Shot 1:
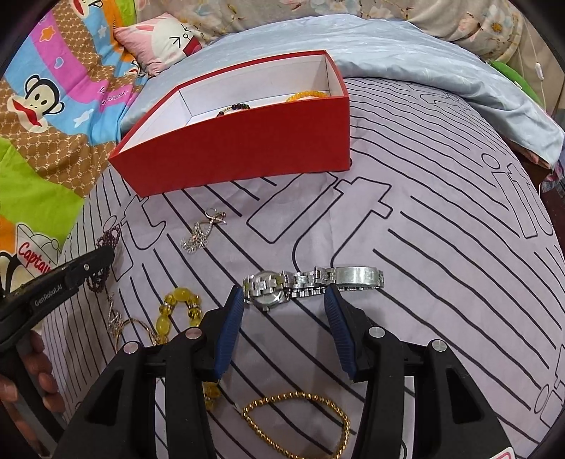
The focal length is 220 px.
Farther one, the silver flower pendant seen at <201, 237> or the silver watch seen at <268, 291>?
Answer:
silver flower pendant
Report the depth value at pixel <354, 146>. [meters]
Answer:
0.181
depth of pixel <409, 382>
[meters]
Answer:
0.087
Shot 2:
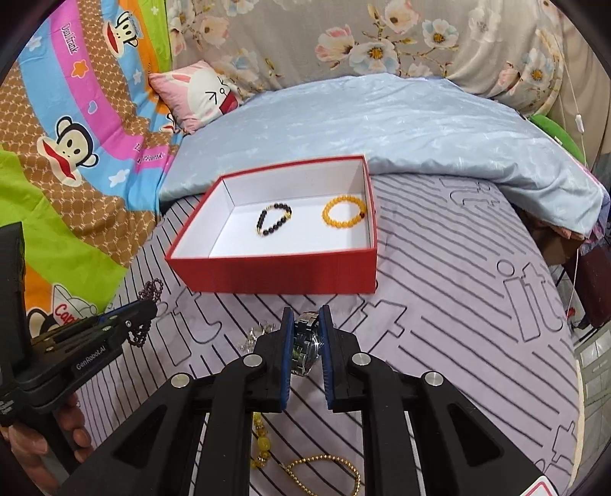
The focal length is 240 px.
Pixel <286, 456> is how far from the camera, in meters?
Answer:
0.145
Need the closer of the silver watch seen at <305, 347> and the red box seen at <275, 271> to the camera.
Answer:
silver watch
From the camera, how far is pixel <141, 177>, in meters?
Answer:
0.475
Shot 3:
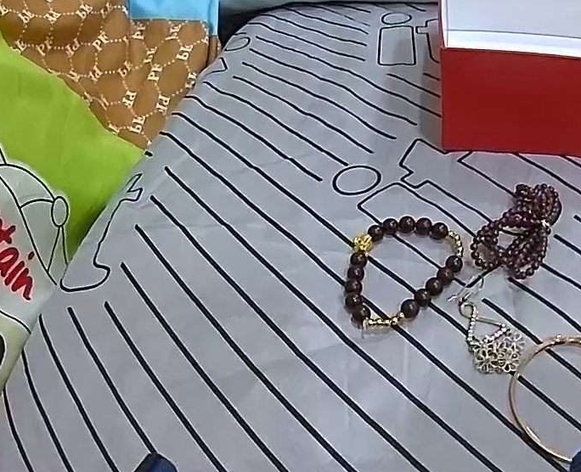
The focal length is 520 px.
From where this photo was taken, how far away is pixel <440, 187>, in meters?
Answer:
0.270
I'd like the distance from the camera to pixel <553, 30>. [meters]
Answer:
0.378
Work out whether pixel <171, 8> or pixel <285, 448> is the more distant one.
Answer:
pixel <171, 8>
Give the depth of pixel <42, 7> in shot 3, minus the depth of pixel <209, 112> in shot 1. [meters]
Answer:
0.089
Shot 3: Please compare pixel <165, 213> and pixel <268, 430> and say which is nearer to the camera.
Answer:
pixel <268, 430>
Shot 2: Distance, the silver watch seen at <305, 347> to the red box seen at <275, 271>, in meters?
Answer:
0.111
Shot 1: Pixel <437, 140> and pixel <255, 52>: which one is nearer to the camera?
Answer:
pixel <437, 140>
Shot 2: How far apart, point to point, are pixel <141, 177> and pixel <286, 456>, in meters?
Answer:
0.642
